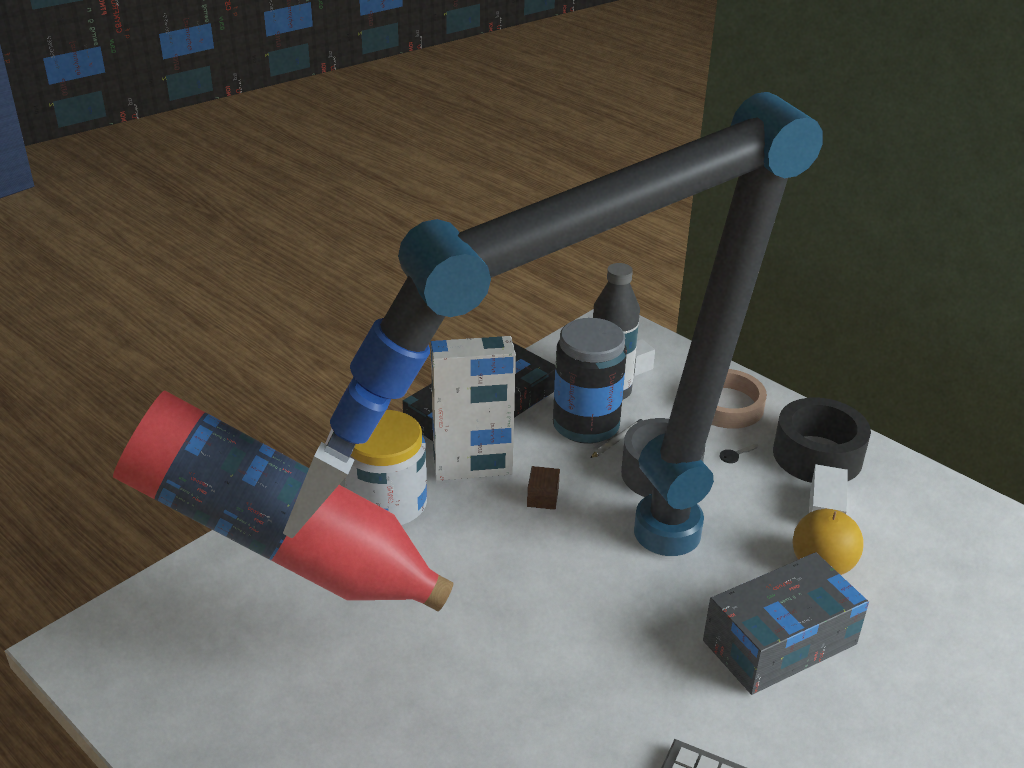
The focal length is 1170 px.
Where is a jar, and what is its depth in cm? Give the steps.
Position in the image: (589, 380)
Opposite edges: (586, 442), (593, 318)
Size in pixels = √((593 − 586)² + (442 − 318)²) = 124 px
Physical size ≈ 14.9 cm
Distance = focal length × physical size ÷ size in pixels = 1170 × 14.9 ÷ 124 = 140.6 cm
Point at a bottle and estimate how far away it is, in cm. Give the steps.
Position in the image: (263, 503)
Opposite edges: (134, 431), (446, 599)
Size in pixels = √((446 − 134)² + (599 − 431)²) = 354 px
Physical size ≈ 31.2 cm
Distance = focal length × physical size ÷ size in pixels = 1170 × 31.2 ÷ 354 = 103.1 cm
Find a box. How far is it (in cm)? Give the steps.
Position in the image: (784, 622)
Opposite edges: (715, 653), (853, 587)
Size in pixels = √((853 − 715)² + (653 − 587)²) = 153 px
Physical size ≈ 14.9 cm
Distance = focal length × physical size ÷ size in pixels = 1170 × 14.9 ÷ 153 = 113.9 cm
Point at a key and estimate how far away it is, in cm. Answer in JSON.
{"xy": [734, 455], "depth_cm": 140.1}
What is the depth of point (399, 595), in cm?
105.6
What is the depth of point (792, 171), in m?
1.029
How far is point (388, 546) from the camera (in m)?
1.036
